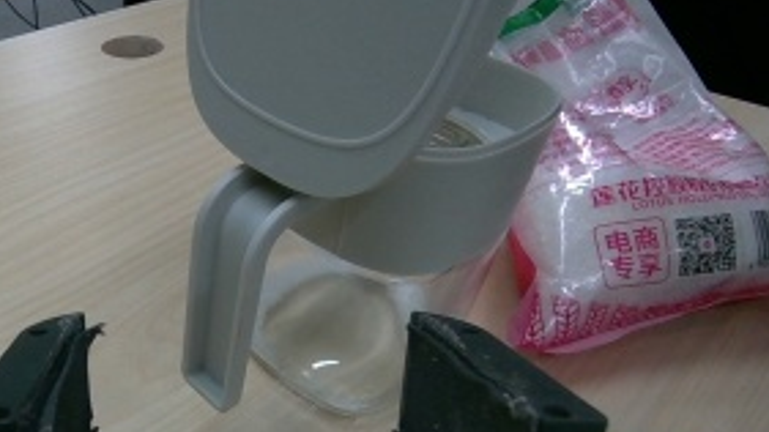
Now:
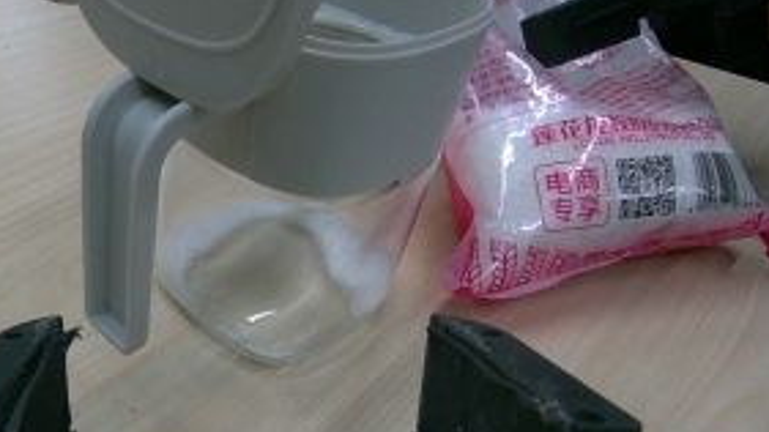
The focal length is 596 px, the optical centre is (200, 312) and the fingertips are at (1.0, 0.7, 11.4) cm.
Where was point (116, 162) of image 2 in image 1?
[223, 247]
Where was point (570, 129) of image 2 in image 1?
[628, 191]
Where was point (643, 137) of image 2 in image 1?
[700, 197]
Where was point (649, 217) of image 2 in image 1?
[709, 273]
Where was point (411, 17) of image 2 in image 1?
[500, 109]
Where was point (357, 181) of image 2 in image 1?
[437, 262]
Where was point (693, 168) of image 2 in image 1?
[752, 226]
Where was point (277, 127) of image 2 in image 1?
[371, 214]
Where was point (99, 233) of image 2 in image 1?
[204, 307]
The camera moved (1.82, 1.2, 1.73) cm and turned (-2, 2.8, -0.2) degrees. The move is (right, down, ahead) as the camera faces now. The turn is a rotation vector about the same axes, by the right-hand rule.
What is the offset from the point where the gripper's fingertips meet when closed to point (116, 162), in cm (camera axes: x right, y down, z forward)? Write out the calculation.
Same point in image 1: (223, 247)
Lens distortion: small
With the camera's turn undone = (223, 247) rotated by (2, -2.8, 0.2) degrees = (194, 226)
Disparity in x = 194 − 116 = 78 px
Pixels from centre = 194 − 200 = -6 px
Depth = (focal length × move right − pixels from centre × move ahead) ÷ disparity = (596 × 1.82 − (-6) × 1.73) ÷ 78 = (1084.72 − (-10.38)) ÷ 78 = 1095.1 ÷ 78 = 14.0 cm
Right of the camera = (x − centre x) × depth ÷ focal length = (116 − 200) × 14.0 ÷ 596 = -2.0 cm
Down from the camera = (y − centre y) × depth ÷ focal length = (162 − 312) × 14.0 ÷ 596 = -3.5 cm
Offset = (right, down, depth) − fingertips = (-2.0, -3.5, 14.0) − (1.0, 0.7, 11.4) = (-3.0, -4.2, 2.6) cm
Between the fingers? no
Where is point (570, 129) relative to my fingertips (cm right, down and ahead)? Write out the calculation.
Same point in image 1: (628, 191)
Lens distortion: small
With the camera's turn undone = (628, 191) rotated by (2, -2.8, 0.2) degrees = (589, 175)
Disparity in y = 175 − 129 = 46 px
Pixels from centre = 175 − 312 = -137 px
Depth = (focal length × move down − pixels from centre × move ahead) ÷ disparity = (596 × 1.2 − (-137) × 1.73) ÷ 46 = (715.2 − (-237.01)) ÷ 46 = 952.21 ÷ 46 = 20.7 cm
Right of the camera ≈ 13.0 cm
Down from the camera ≈ -6.4 cm
Offset = (right, down, depth) − fingertips = (13.0, -6.4, 20.7) − (1.0, 0.7, 11.4) = (12.0, -7.1, 9.3) cm
Between the fingers? no
